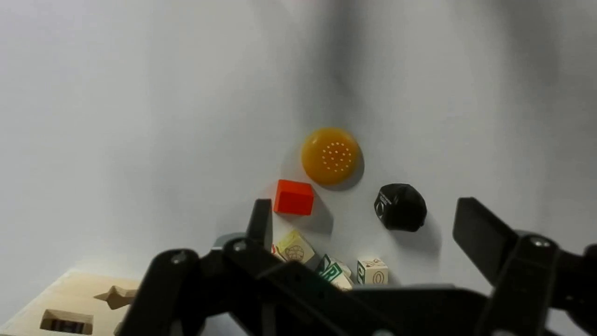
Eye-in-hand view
I'm curious how wide the red block is. (in inches)
=> The width across the red block works out to 1.6 in.
Calculate the distance from the small cube @ column 371, row 269 to the red block @ column 295, row 196. (in inches)
=> The small cube @ column 371, row 269 and the red block @ column 295, row 196 are 5.4 in apart.
